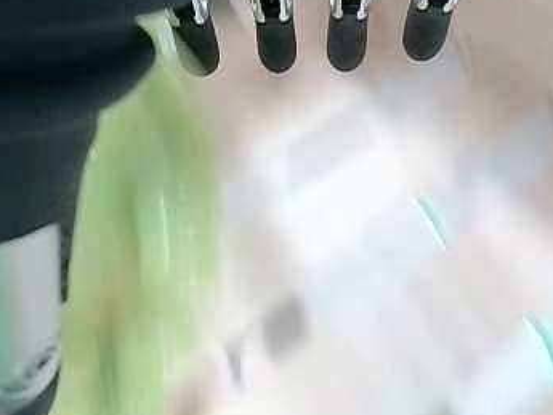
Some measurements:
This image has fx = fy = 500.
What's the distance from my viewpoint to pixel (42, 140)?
Roughly 5.8 centimeters.
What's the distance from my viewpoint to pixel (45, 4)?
Roughly 4.8 centimeters.
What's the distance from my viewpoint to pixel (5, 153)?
Roughly 5.6 centimeters.
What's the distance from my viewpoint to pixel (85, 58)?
Roughly 5.6 centimeters.
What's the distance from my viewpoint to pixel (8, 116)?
Roughly 5.3 centimeters.
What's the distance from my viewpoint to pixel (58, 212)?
Roughly 6.7 centimeters.
